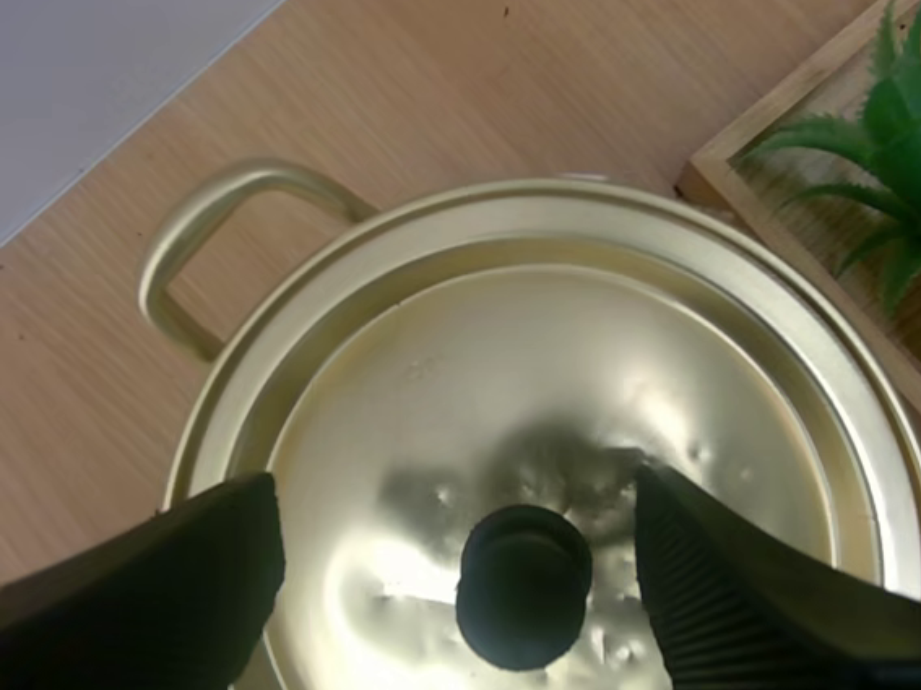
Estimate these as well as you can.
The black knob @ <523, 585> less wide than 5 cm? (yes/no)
yes
